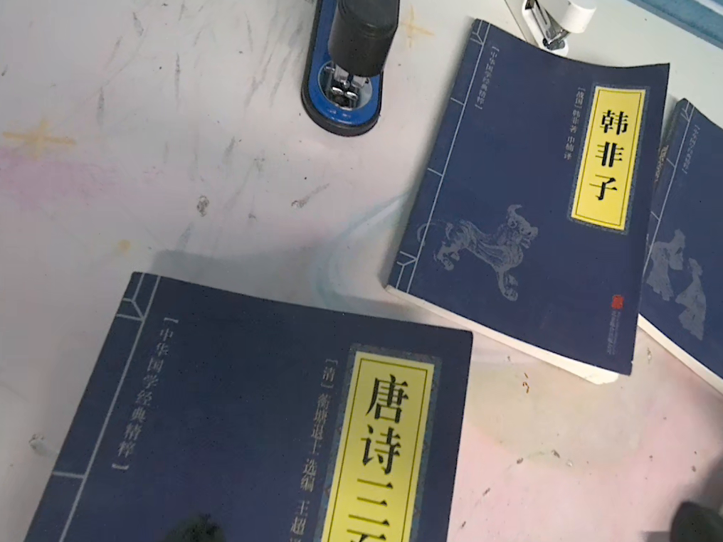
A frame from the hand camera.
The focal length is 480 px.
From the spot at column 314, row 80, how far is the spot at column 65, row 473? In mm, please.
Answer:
roughly 180 mm
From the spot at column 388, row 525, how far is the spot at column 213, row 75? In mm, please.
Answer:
roughly 204 mm
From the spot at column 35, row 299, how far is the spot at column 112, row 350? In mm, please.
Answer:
roughly 40 mm
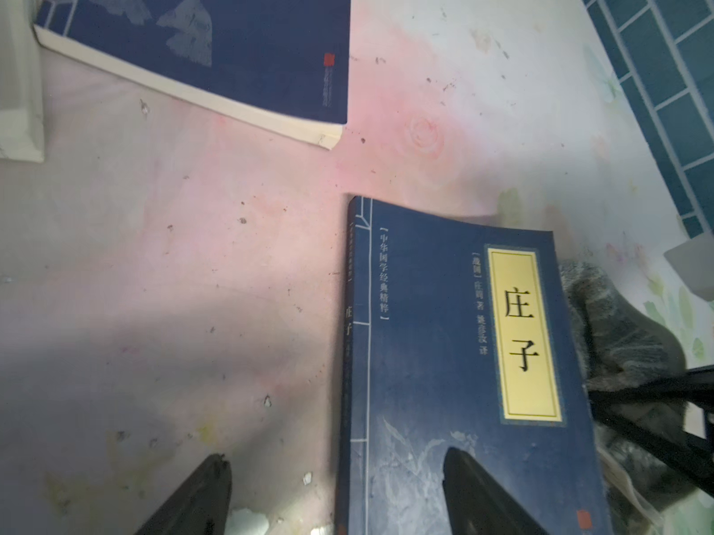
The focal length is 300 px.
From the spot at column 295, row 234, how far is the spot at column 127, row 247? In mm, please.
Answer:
roughly 70 mm
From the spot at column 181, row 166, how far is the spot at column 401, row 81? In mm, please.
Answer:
roughly 162 mm
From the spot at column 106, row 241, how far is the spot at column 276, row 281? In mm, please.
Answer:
roughly 67 mm
